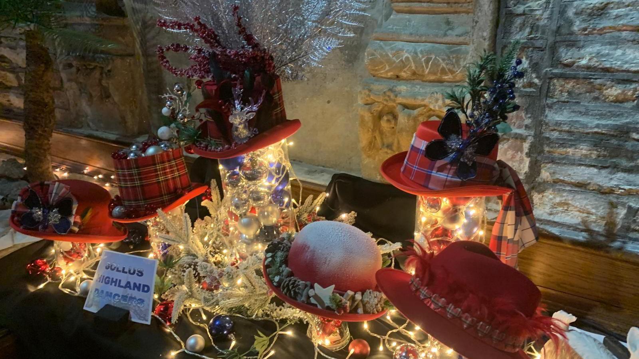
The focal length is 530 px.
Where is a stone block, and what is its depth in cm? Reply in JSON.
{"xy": [417, 61], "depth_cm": 163.6}
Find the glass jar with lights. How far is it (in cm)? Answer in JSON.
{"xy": [257, 195], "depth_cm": 146.2}
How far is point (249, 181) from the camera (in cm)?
146.8
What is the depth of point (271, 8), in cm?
132.0
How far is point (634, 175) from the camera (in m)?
1.402
